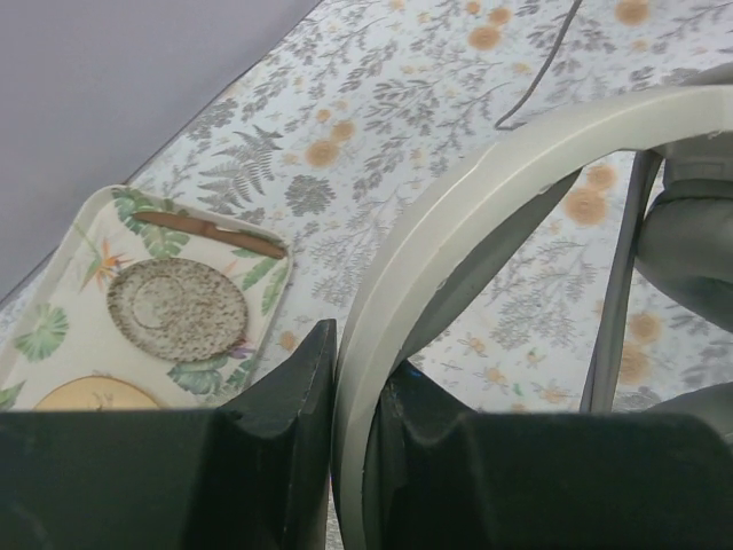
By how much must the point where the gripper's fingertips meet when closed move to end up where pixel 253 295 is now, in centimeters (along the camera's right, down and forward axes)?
(-11.8, 0.0, 37.0)

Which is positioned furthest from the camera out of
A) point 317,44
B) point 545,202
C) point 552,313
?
point 317,44

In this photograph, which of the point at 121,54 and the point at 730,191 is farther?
the point at 121,54

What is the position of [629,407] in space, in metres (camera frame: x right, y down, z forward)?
(0.261, 0.123, 0.426)

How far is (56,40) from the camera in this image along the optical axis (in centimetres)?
46.3

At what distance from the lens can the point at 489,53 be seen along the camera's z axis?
1.886 feet

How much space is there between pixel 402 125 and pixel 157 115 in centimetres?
32.8

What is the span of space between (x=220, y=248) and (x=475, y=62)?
1.314 feet

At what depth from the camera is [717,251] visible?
115 millimetres

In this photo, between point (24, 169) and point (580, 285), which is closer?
point (580, 285)

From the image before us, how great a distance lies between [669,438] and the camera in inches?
1.29

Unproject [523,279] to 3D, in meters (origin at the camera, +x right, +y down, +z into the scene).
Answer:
(0.178, 0.000, 0.481)

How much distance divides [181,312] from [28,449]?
0.518 meters

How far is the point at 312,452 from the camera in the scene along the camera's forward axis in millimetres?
74

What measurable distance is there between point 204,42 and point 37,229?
1.071 feet

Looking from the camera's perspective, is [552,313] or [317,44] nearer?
[552,313]

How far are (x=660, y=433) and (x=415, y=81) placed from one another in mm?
611

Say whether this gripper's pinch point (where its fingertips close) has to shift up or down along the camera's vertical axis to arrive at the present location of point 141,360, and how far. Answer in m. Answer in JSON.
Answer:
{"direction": "down", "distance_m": 0.075}

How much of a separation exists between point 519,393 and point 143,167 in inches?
22.17

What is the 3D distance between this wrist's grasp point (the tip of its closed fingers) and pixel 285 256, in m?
0.390

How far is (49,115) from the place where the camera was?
50.3cm

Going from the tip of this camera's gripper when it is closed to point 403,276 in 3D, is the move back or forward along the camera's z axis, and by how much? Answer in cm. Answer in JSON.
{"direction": "back", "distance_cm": 5.3}

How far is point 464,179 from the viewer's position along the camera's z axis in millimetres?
101

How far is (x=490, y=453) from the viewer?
3.2 cm

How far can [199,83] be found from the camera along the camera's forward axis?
0.612 m

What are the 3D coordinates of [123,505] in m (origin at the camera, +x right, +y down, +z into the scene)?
(-0.016, 0.015, 0.030)

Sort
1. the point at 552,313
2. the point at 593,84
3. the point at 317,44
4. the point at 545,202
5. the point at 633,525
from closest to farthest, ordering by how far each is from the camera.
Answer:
the point at 633,525 → the point at 545,202 → the point at 552,313 → the point at 593,84 → the point at 317,44
